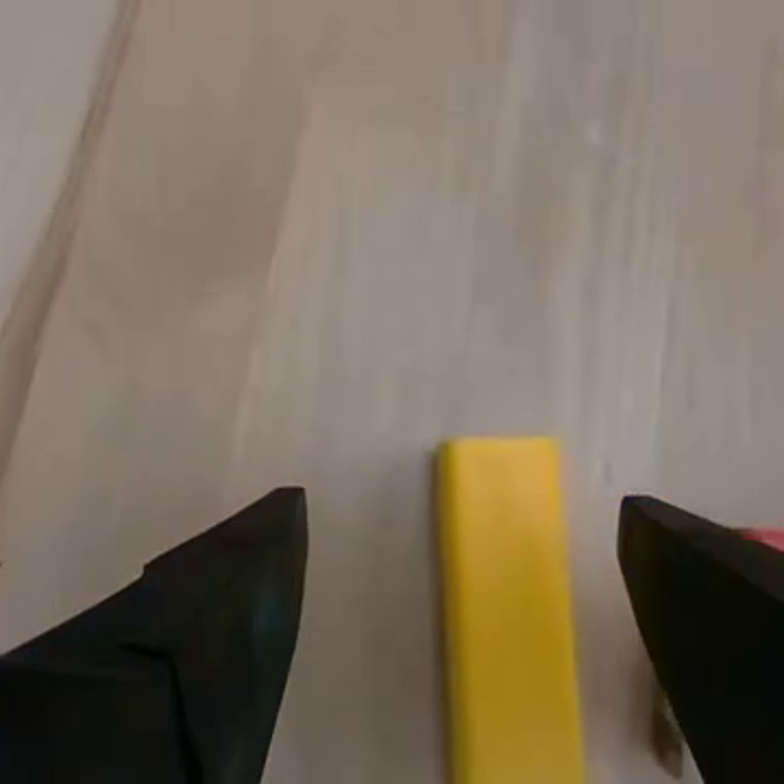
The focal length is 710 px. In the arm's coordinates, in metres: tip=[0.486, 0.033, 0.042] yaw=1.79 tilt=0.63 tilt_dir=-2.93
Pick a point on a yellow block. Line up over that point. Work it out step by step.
Yellow block: at (508, 599)
Going straight down, the gripper lands at: (449, 533)
Error right in the image: about 0.011 m
Error up in the image: about -0.013 m
Image right, in the arm's axes = (cos(yaw), sin(yaw)) = (cos(1.79), sin(1.79)) = (-0.217, 0.976)
Image up, in the arm's axes = (-sin(yaw), cos(yaw)) = (-0.976, -0.217)
Move = error right * image right + error up * image up = 0.011 * (-0.217, 0.976) + (-0.013) * (-0.976, -0.217) = (0.010, 0.014) m
New position = tip + move = (0.486, 0.033) + (0.010, 0.014) = (0.496, 0.047) m
Distance to move = sqrt(0.010^2 + 0.014^2) = 0.017 m
Lined up already (within 0.02 m)? 0.017 < 0.02, so yes
